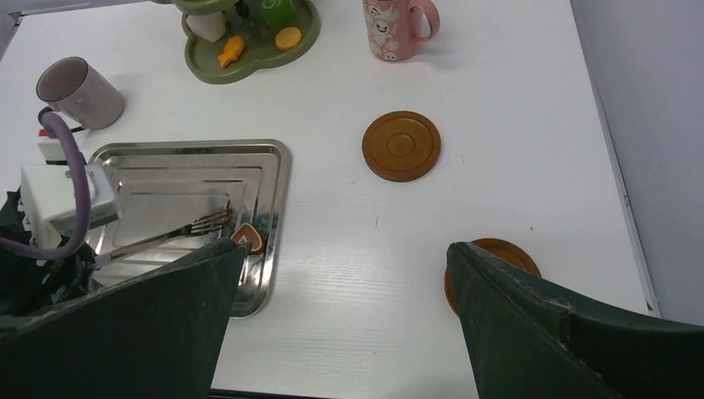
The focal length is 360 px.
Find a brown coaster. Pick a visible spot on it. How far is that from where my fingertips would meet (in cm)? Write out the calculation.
Where the fingertips would meet: at (343, 241), depth ~ 14.9 cm
Brown coaster: at (402, 136), depth ~ 50.8 cm
Ahead = object depth - fingertip depth = 50.8 - 14.9 = 35.9 cm
Right of the fingertips ~ 7.7 cm
Down from the fingertips ~ -10.5 cm
Straight-line distance = sqrt(ahead**2 + right**2 + down**2) = sqrt(35.9**2 + 7.7**2 + (-10.5)**2) = 38.2 cm
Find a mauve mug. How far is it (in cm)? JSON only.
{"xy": [74, 89], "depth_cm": 58.7}
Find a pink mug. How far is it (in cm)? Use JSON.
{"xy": [392, 16], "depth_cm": 48.6}
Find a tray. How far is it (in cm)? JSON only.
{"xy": [177, 179], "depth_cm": 55.2}
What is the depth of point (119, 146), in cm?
58.8
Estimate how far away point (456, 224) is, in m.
0.455
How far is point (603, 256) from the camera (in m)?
0.411
